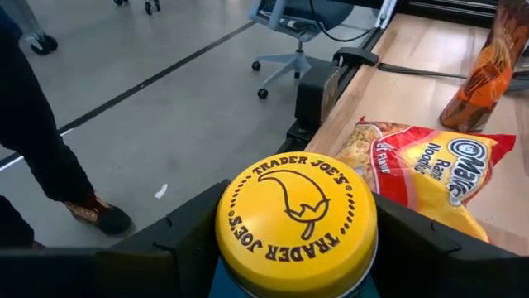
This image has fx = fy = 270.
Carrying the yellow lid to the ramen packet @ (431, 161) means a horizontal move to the right in the frame.
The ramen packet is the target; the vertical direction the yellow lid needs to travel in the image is up.
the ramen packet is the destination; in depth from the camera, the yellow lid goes farther
